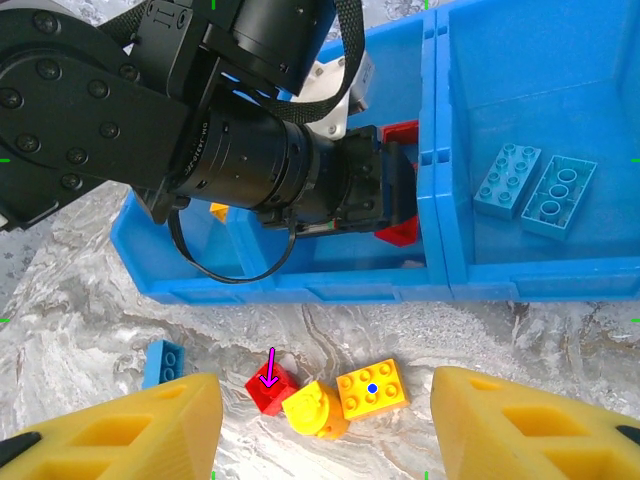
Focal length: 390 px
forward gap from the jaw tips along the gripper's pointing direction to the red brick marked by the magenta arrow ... 17.6 centimetres
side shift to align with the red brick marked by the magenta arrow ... 4.5 centimetres to the left
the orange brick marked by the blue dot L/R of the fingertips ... right
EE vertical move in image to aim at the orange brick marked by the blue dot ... down
